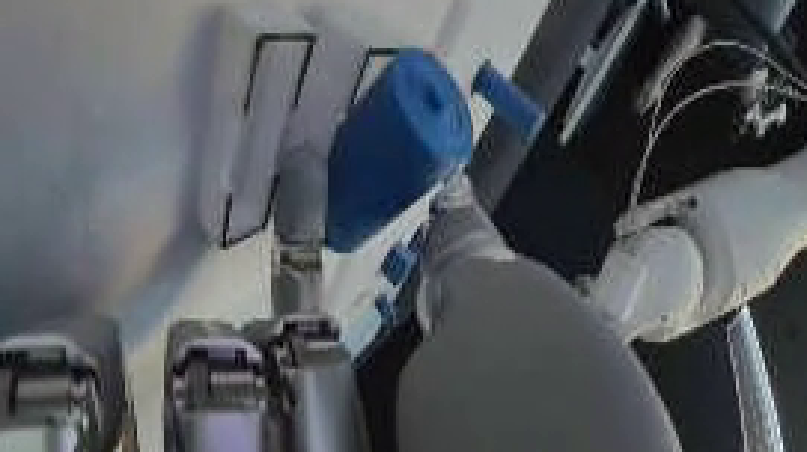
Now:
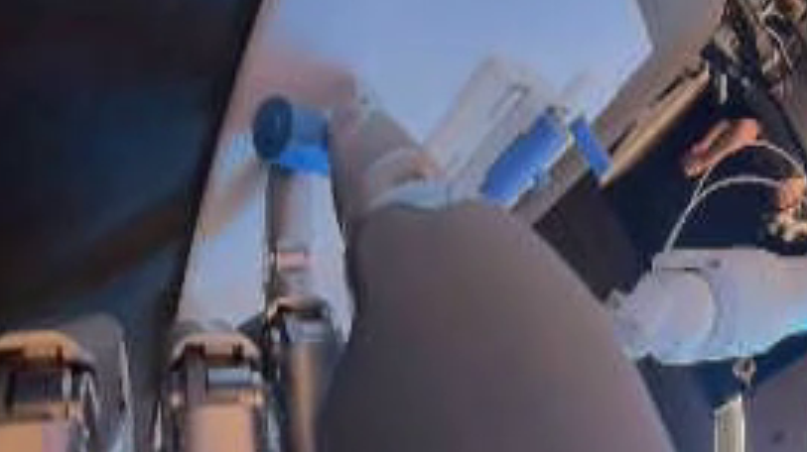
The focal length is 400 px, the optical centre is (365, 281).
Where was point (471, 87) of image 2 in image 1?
[207, 81]
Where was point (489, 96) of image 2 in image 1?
[234, 82]
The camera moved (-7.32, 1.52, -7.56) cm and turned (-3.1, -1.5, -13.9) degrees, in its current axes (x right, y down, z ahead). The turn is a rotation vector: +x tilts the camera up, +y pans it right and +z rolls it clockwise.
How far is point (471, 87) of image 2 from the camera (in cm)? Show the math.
In image 1: (207, 81)
Lens distortion: too large to triangulate
Estimated depth ≈ 16.6 cm
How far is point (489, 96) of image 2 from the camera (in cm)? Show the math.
In image 1: (234, 82)
Lens distortion: too large to triangulate
Estimated depth ≈ 16.3 cm
